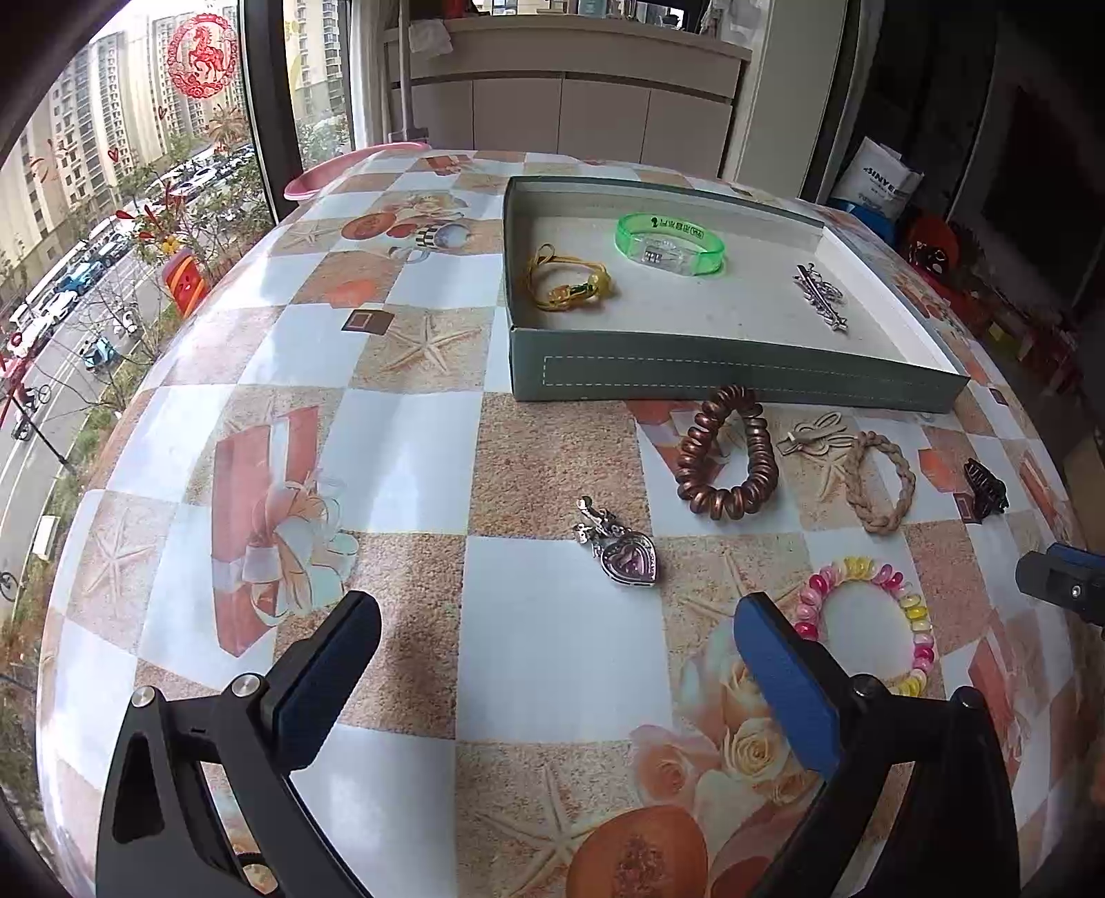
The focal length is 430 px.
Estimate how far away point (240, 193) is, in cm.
69.1
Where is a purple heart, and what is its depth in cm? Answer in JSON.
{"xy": [627, 557], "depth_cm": 13.4}
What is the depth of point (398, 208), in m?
0.287
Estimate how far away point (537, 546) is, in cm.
14.0
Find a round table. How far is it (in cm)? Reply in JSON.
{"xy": [387, 443], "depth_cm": 15.8}
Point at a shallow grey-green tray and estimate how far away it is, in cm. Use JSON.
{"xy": [733, 377], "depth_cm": 17.0}
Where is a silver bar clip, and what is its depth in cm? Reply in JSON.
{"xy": [820, 296], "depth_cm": 23.9}
